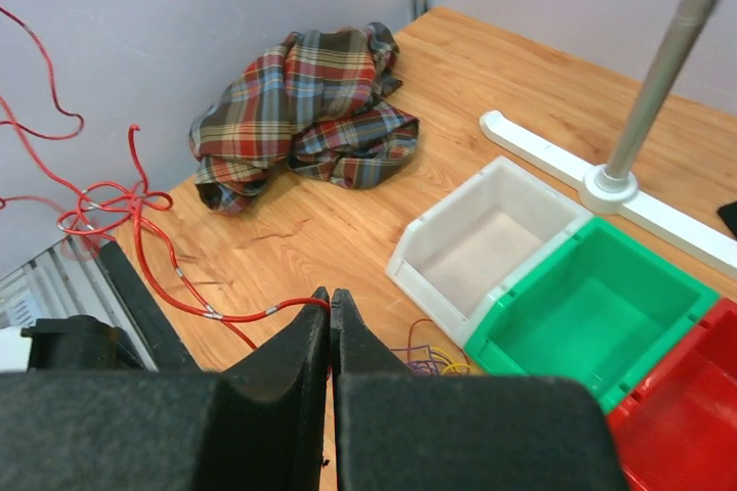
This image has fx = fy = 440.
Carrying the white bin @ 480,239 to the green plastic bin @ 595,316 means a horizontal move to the right in the frame.
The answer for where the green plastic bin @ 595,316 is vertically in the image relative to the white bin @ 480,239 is down.
